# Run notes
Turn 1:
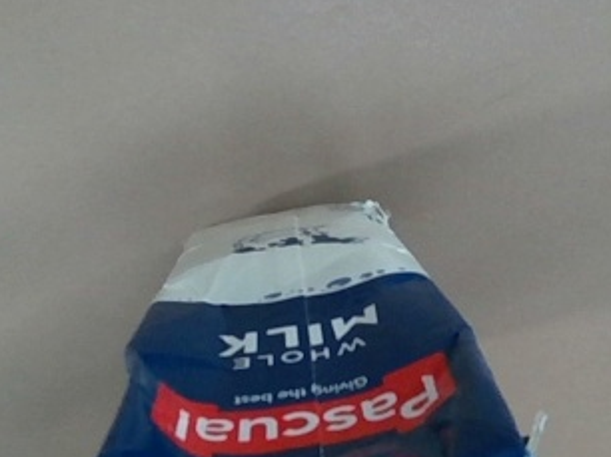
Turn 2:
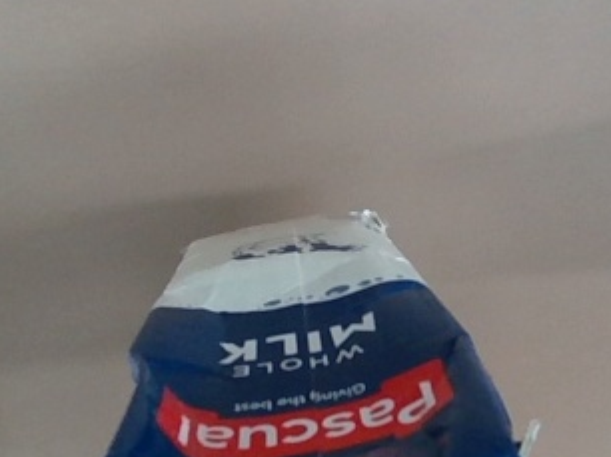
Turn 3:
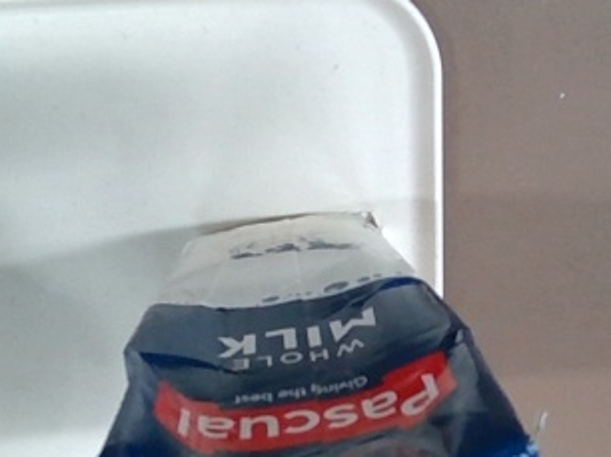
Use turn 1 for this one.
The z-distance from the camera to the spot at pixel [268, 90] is 11.9 inches.
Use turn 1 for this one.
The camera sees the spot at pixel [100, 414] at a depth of 13.3 inches.
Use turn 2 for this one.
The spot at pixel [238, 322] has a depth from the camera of 7.4 inches.
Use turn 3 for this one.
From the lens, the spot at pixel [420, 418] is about 5.2 inches away.
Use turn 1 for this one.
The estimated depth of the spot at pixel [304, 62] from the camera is 11.7 inches.
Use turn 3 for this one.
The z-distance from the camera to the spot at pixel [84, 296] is 12.0 inches.
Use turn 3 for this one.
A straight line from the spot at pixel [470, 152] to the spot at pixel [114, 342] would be 6.2 inches long.
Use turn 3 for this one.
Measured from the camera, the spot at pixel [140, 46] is 10.9 inches away.
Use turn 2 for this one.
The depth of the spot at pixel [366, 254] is 8.7 inches.
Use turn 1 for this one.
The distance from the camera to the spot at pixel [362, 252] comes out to 8.5 inches.
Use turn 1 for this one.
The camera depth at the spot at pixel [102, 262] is 12.7 inches.
